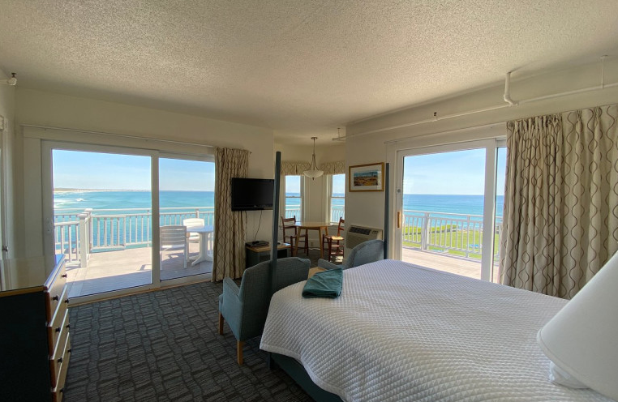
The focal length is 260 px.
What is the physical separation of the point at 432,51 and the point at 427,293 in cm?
189

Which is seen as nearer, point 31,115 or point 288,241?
point 31,115

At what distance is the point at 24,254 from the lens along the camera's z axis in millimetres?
2872

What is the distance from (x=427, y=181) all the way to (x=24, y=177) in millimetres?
4968

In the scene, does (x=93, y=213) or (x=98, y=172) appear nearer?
(x=98, y=172)

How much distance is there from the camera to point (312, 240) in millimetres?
6746

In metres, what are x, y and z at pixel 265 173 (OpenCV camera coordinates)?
(-0.80, -0.51, 4.77)

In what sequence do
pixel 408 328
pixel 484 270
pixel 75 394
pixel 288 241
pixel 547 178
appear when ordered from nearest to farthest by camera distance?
pixel 408 328 → pixel 75 394 → pixel 547 178 → pixel 484 270 → pixel 288 241

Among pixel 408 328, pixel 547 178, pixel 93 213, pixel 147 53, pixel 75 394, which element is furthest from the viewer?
pixel 93 213

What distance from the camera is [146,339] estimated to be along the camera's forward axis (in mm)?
2457

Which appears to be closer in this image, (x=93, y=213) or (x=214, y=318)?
(x=214, y=318)

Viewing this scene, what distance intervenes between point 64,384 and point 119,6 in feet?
8.47

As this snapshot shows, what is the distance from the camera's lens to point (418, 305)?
5.54ft

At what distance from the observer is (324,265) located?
2898 millimetres

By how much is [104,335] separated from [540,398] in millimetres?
3308

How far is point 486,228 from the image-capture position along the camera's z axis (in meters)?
3.06

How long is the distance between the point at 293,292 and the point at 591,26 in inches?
108

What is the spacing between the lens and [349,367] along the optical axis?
1337 millimetres

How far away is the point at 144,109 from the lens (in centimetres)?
357

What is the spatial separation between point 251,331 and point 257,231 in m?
2.71

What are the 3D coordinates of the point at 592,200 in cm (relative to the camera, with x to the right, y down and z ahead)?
(239, 0, 225)

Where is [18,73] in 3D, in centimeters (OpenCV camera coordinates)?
(-282, -124, 247)

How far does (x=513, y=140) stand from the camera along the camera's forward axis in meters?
2.70
